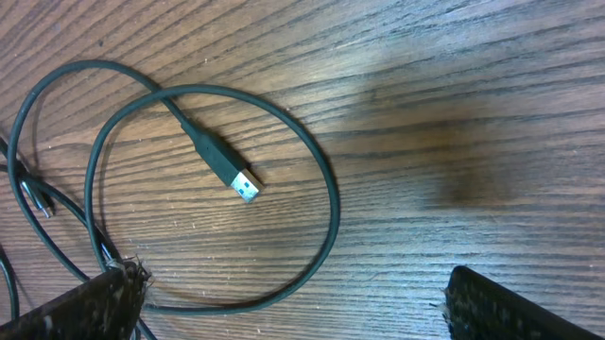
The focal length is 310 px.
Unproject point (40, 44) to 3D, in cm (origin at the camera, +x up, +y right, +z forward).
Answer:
(7.4, -15.5, 18.1)

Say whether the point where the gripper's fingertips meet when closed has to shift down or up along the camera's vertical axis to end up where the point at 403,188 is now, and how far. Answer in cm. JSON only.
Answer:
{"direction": "up", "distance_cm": 2.7}

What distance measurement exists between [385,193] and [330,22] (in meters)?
0.074

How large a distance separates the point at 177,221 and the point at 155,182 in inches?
1.00

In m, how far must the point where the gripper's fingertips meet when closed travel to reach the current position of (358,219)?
0.052

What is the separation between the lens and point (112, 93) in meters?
0.171

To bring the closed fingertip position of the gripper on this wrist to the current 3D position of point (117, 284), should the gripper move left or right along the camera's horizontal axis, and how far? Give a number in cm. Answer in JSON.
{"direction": "left", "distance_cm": 4.9}

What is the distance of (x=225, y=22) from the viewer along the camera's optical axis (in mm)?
137

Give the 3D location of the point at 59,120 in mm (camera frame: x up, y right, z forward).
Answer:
(31, -152, 191)

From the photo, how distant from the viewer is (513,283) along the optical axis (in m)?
0.121

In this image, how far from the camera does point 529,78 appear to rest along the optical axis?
0.104 metres

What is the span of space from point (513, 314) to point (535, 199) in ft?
0.208

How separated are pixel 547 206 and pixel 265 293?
0.134m

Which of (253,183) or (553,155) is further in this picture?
(253,183)

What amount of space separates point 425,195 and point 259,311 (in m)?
0.111

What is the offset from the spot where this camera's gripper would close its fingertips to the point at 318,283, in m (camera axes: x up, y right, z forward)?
(-0.023, 0.009, 0.058)

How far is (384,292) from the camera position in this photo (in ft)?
0.464

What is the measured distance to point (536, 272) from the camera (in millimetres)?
117

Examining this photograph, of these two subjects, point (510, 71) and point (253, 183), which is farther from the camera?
point (253, 183)

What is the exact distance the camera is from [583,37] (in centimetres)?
9.6

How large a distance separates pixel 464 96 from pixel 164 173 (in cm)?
15.1

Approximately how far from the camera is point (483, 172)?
0.115 metres

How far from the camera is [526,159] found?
109 mm

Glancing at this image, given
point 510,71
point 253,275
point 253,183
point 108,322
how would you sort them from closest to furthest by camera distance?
point 108,322, point 510,71, point 253,183, point 253,275

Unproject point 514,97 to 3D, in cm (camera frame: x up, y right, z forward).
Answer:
(2.5, 7.5, 10.6)

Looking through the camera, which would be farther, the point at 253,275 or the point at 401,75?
the point at 253,275

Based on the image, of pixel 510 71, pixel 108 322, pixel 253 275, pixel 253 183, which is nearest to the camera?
pixel 108 322
